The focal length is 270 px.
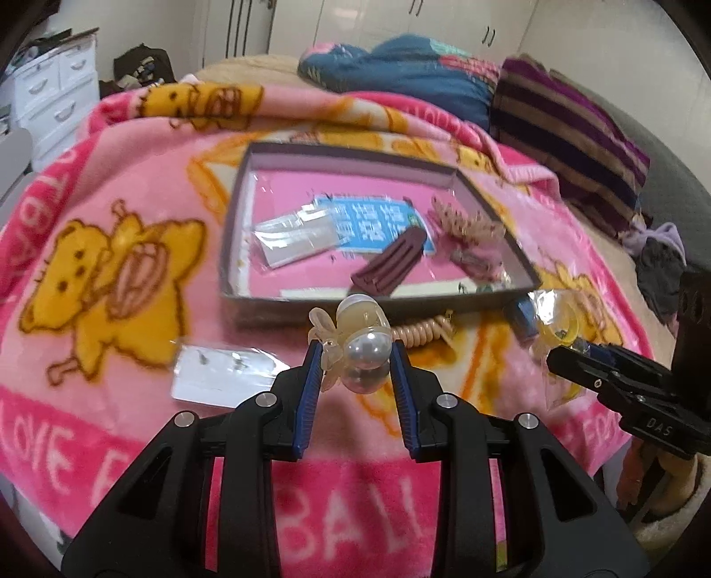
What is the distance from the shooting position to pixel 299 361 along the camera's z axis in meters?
0.180

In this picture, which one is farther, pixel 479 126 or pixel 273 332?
pixel 479 126

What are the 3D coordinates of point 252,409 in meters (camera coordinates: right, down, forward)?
(-0.031, 0.038, 0.073)

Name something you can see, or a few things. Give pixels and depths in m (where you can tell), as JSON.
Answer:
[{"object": "maroon hair clip", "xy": [392, 264], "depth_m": 0.243}, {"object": "clear packet", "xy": [293, 239]}, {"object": "striped pillow", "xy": [573, 132]}, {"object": "beige coil hair tie", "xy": [422, 331]}, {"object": "earring card", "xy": [222, 373], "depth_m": 0.148}, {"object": "shallow grey box", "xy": [229, 248], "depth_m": 0.192}]

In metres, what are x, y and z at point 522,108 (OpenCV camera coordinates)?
(0.401, -0.420, 0.465)

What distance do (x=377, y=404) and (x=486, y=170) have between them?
1.709 feet

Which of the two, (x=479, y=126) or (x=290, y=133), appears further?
(x=479, y=126)

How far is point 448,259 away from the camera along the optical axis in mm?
285

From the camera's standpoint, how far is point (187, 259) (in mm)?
208

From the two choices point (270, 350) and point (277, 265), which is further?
point (277, 265)

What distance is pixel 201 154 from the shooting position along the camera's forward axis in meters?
0.303

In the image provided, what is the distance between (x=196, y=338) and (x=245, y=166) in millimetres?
193

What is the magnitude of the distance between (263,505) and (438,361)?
18.5 cm

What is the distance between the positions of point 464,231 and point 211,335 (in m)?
0.259

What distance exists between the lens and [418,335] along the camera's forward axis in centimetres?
20.0

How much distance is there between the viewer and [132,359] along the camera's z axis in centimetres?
14.0

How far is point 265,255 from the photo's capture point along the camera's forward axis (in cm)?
21.5

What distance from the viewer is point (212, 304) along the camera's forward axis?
0.189 meters
